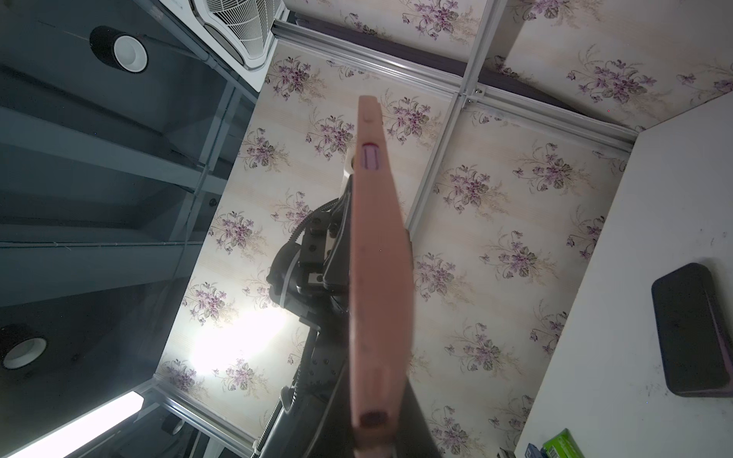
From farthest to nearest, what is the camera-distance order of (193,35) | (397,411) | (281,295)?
1. (193,35)
2. (281,295)
3. (397,411)

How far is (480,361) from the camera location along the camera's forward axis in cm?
64.4

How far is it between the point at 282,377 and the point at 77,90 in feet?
7.998

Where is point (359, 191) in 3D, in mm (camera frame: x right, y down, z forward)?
(-2, -11, 86)

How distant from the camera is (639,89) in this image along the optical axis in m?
0.488

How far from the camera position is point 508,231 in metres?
0.648

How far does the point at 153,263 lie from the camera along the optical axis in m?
2.198

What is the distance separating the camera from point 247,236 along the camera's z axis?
0.752 m

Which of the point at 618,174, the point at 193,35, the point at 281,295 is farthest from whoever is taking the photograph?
the point at 193,35

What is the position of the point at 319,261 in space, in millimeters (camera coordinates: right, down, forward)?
(-44, 28, 246)

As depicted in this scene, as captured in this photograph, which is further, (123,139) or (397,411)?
(123,139)

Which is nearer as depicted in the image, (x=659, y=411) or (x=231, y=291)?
(x=659, y=411)

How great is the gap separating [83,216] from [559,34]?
307.7cm

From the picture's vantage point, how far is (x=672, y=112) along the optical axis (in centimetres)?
48.4

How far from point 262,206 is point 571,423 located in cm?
81.4

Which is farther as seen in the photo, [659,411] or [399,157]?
[399,157]

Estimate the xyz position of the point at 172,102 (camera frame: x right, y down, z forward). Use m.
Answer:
(-1.799, -1.096, 2.397)

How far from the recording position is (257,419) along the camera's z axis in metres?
0.725

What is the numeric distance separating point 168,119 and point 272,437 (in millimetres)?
2944

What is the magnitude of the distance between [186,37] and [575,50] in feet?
6.831

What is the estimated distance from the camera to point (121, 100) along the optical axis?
2.051 metres

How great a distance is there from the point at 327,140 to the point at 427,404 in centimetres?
70.6

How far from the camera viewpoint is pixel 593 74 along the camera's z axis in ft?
1.700
